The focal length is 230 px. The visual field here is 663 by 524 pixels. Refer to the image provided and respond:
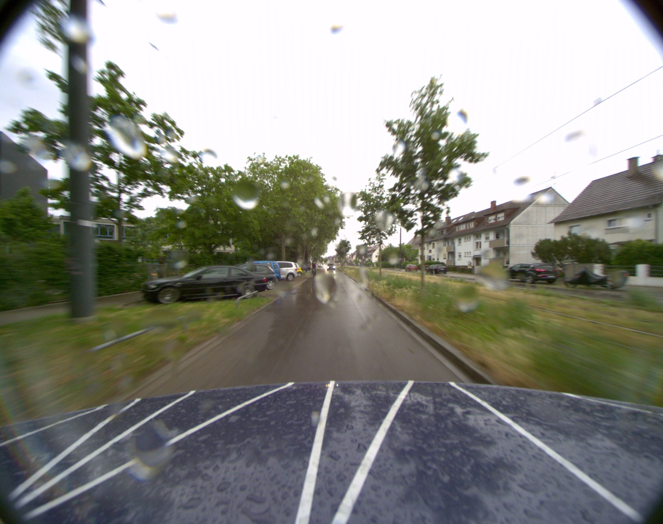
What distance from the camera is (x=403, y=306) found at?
728cm

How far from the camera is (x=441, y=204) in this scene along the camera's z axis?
6.65m

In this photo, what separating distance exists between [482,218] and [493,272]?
1276cm

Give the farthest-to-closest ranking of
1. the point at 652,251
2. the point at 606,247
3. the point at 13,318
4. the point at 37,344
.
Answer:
1. the point at 606,247
2. the point at 652,251
3. the point at 13,318
4. the point at 37,344

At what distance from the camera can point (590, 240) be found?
1890 cm

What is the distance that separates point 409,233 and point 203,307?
727 cm

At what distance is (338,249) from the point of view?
55217mm

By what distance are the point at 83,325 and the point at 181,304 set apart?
392 centimetres

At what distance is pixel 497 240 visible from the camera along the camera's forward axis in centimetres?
3424

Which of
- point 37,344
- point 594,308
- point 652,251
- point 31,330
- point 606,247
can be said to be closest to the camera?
point 37,344

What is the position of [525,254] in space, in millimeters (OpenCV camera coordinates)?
(26589, -1327, 32215)

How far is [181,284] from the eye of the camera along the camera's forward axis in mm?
8162

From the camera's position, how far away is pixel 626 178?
891 inches

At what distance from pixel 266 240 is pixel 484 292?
33.1m

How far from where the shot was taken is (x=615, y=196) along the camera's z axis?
71.6 feet

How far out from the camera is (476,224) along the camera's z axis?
40.8 m

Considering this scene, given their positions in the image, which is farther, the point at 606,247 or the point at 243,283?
the point at 606,247

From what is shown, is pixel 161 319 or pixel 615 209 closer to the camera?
pixel 161 319

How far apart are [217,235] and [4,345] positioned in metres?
13.6

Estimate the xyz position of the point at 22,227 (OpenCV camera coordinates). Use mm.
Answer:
(-19983, -2412, 14969)

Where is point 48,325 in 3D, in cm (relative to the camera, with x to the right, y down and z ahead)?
(-656, 140, 537)

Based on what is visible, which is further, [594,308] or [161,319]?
[594,308]

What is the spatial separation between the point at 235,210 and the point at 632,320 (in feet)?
63.7
